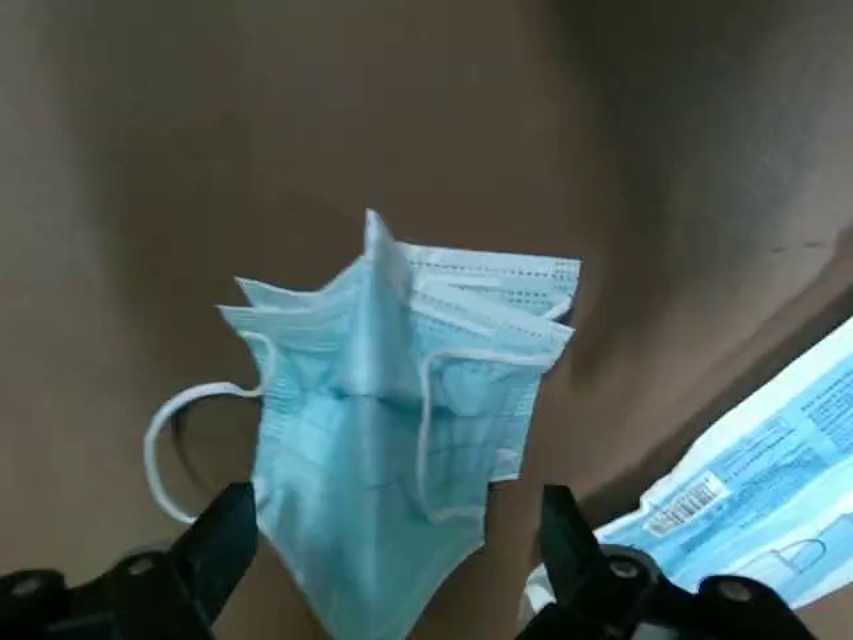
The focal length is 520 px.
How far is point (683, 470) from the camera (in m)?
0.198
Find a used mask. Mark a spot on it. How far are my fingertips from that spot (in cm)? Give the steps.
Where the fingertips would meet: at (401, 495), depth ≈ 15.6 cm
Used mask: at (397, 383), depth ≈ 16.5 cm
Ahead = object depth − fingertip depth = 16.5 − 15.6 = 0.9 cm
Right of the fingertips ≈ -0.2 cm
Down from the fingertips ≈ -3.3 cm
Distance = √(ahead² + right² + down²) = √(0.9² + (-0.2)² + (-3.3)²) = 3.4 cm
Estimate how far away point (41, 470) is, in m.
0.182
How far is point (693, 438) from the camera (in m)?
0.205
